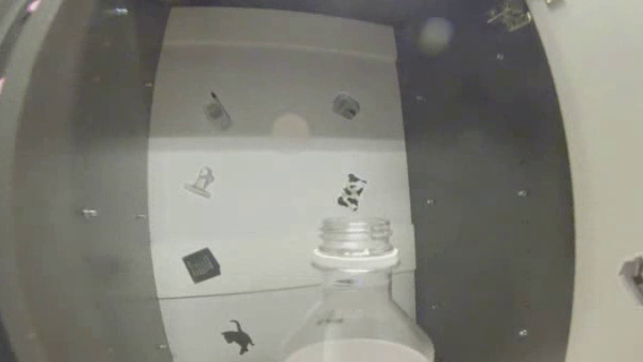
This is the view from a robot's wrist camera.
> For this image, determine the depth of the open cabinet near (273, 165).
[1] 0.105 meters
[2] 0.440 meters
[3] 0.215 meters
2
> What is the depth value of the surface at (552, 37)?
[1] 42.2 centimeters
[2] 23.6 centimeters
2
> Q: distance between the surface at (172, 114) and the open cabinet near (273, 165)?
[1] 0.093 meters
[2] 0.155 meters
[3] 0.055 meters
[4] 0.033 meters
2
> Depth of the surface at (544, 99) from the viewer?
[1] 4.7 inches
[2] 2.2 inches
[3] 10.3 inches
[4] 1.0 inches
3
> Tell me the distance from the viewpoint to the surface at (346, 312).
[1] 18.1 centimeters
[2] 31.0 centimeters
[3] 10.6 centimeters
3
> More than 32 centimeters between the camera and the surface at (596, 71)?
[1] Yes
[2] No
2
